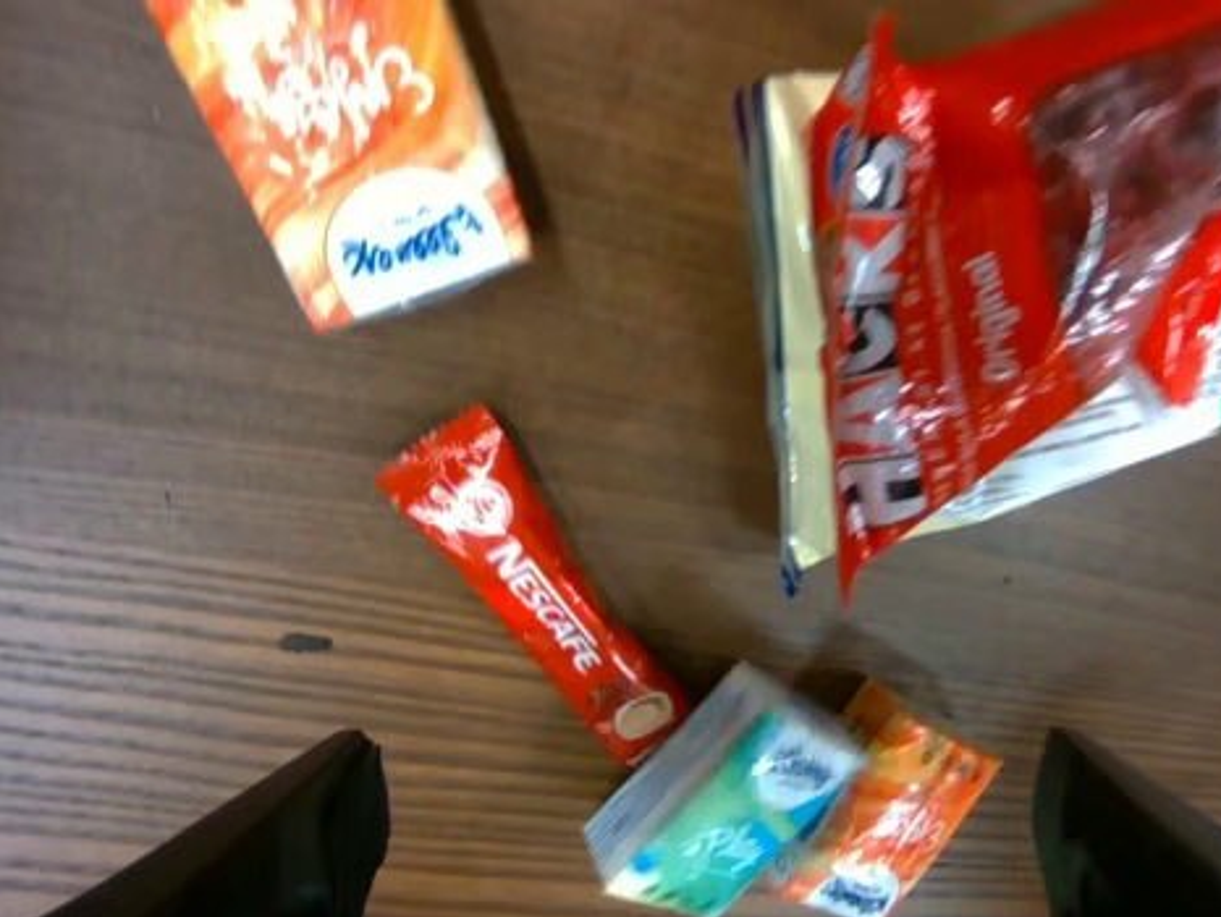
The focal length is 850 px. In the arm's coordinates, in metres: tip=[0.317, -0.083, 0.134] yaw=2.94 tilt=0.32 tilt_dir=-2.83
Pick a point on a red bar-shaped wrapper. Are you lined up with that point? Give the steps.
Red bar-shaped wrapper: at (457, 486)
Where the gripper would land: (555, 442)
Gap right in the image ≈ -0.025 m
Gap up in the image ≈ -0.006 m
Image right, in the arm's axes = (cos(yaw), sin(yaw)) = (cos(2.94), sin(2.94)) = (-0.980, 0.200)
Image up, in the arm's axes = (-sin(yaw), cos(yaw)) = (-0.200, -0.980)
Move = gap right · image right + gap up · image up = -0.025 · (-0.980, 0.200) + (-0.006) · (-0.200, -0.980) = (0.026, 0.001) m
Target = tip + move = (0.317, -0.083) + (0.026, 0.001) = (0.343, -0.082) m
Distance to move = √(0.026² + 0.001²) = 0.026 m
Lined up (within 0.02 m)? 0.026 ≥ 0.02, so no
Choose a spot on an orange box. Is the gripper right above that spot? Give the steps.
Orange box: at (334, 87)
Where the gripper would land: (555, 442)
Gap right in the image ≈ -0.043 m
Gap up in the image ≈ 0.083 m
Image right, in the arm's axes = (cos(yaw), sin(yaw)) = (cos(2.94), sin(2.94)) = (-0.980, 0.200)
Image up, in the arm's axes = (-sin(yaw), cos(yaw)) = (-0.200, -0.980)
Move = gap right · image right + gap up · image up = -0.043 · (-0.980, 0.200) + 0.083 · (-0.200, -0.980) = (0.026, -0.090) m
Target = tip + move = (0.317, -0.083) + (0.026, -0.090) = (0.343, -0.173) m
Distance to move = √(0.026² + (-0.090)²) = 0.094 m
Lined up (within 0.02 m)? 0.094 ≥ 0.02, so no
